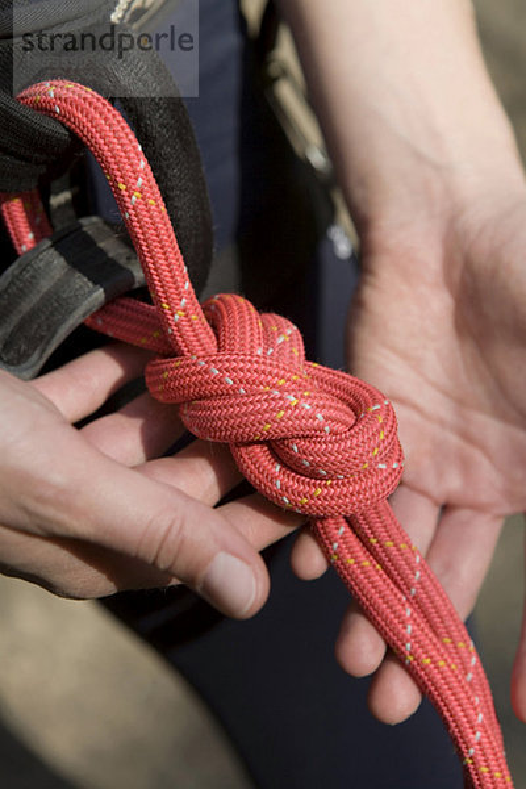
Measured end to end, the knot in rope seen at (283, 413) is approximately 7.8 cm.
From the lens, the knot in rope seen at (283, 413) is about 33.8 cm away.
